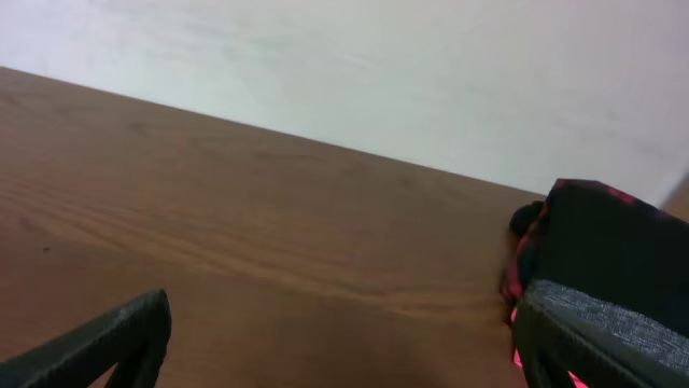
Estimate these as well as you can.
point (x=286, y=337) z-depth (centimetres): 27.5
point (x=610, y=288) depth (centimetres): 30.0
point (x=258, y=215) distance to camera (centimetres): 40.0
